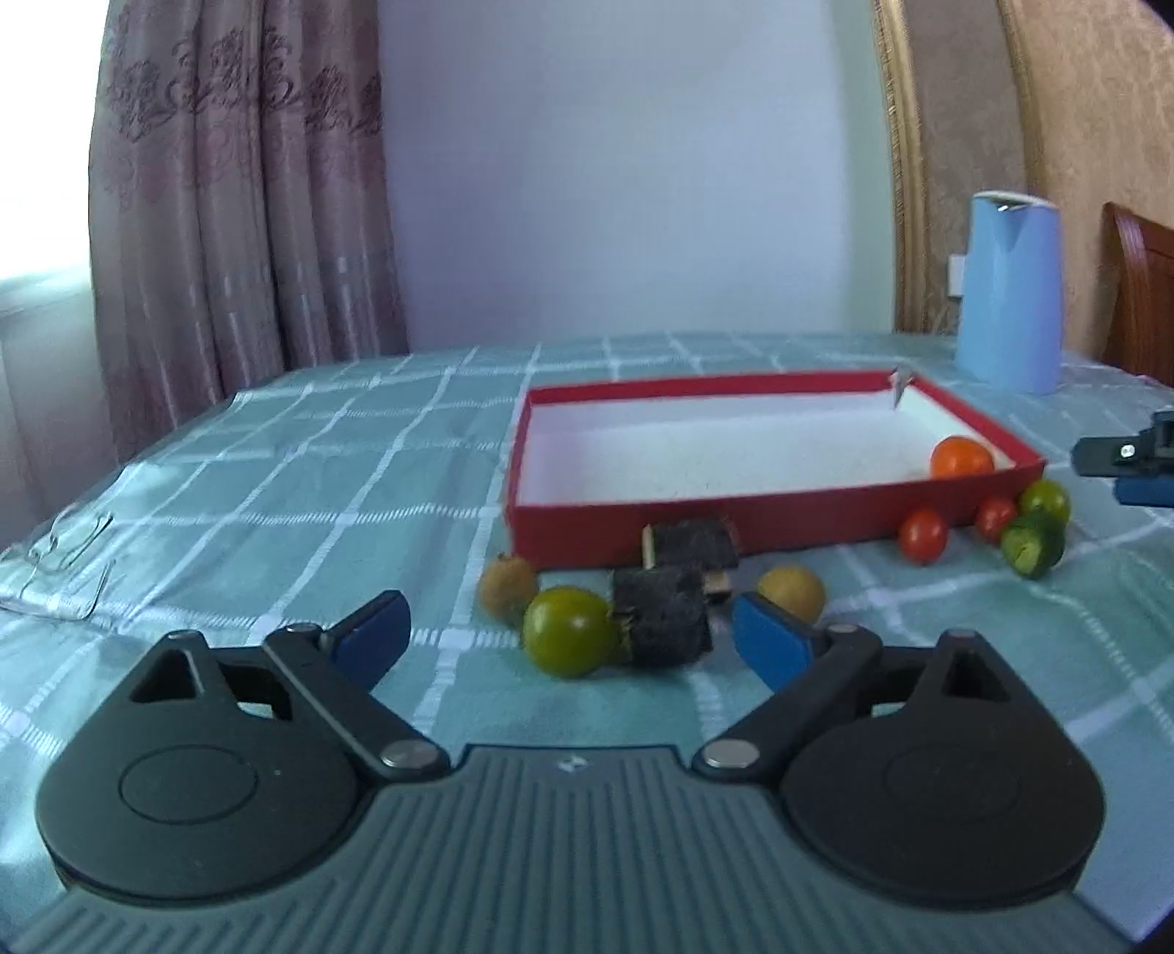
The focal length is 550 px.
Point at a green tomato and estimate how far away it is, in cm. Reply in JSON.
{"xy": [569, 640], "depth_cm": 16.8}
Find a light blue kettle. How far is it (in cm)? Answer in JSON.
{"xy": [1012, 290], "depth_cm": 43.3}
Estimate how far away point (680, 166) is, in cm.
104.3
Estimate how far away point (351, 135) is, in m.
1.081
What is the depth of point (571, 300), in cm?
122.5
